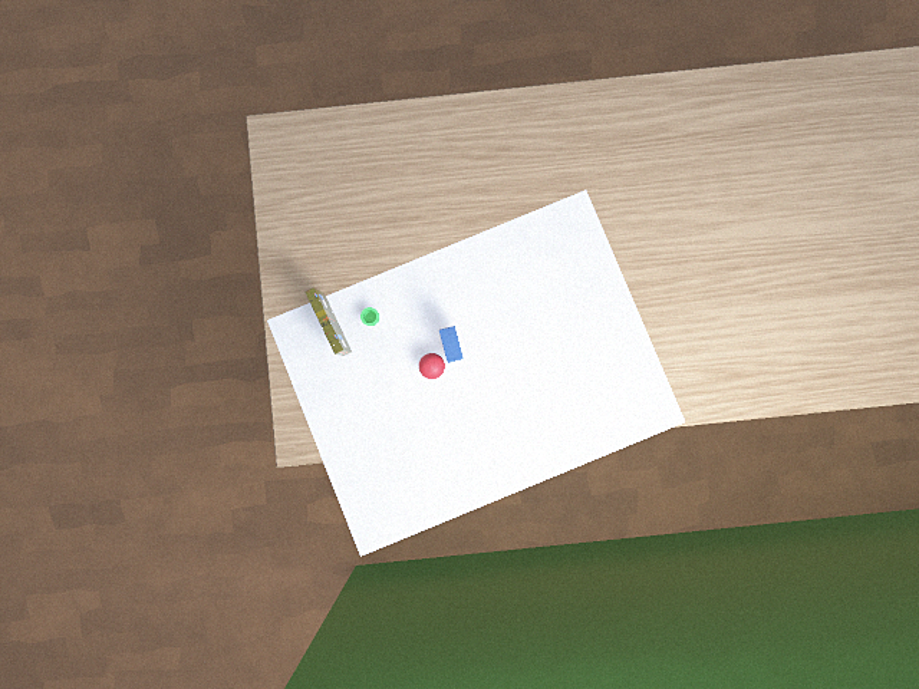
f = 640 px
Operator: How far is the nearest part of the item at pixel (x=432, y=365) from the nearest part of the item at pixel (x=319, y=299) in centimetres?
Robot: About 11.2 centimetres
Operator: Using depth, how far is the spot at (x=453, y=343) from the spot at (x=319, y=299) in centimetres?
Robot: About 21.5 centimetres
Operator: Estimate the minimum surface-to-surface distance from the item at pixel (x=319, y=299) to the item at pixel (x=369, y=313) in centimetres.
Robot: About 3.7 centimetres
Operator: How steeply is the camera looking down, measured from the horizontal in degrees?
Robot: About 87 degrees
